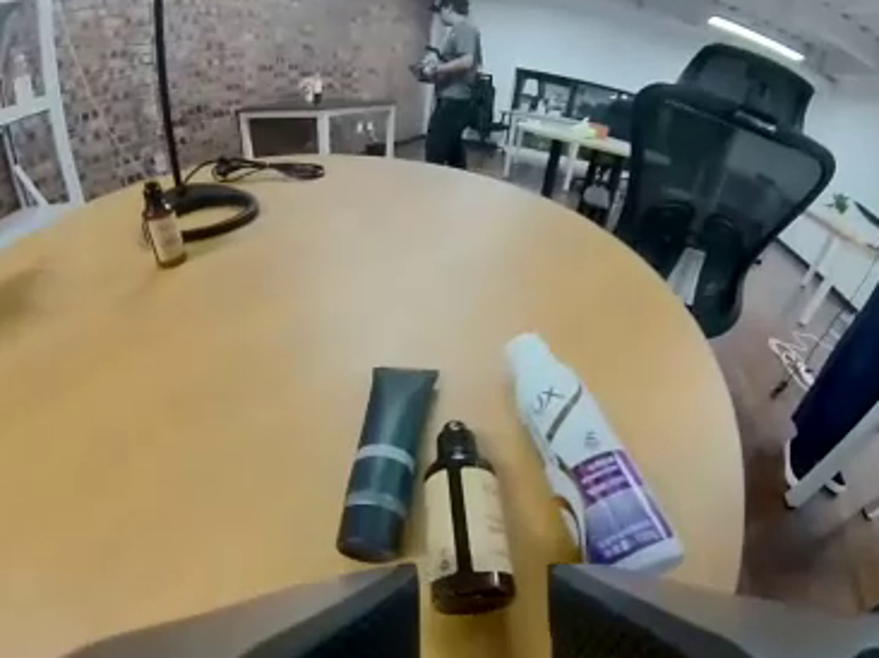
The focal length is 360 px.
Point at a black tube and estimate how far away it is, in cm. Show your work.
Location: (385, 467)
Edges: (353, 456), (417, 469)
Span in the image = √((417 - 353)² + (469 - 456)²) = 65 px
Physical span ≈ 2.8 cm
Depth = focal length × physical span / span in the image = 360 × 2.8 / 65 = 15.5 cm
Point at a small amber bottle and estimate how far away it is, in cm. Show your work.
Location: (464, 522)
Edges: (428, 523), (499, 511)
Span in the image = √((499 - 428)² + (523 - 511)²) = 72 px
Physical span ≈ 2.7 cm
Depth = focal length × physical span / span in the image = 360 × 2.7 / 72 = 13.5 cm
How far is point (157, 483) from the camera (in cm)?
14.0
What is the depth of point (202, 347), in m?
0.213
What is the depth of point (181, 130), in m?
1.655
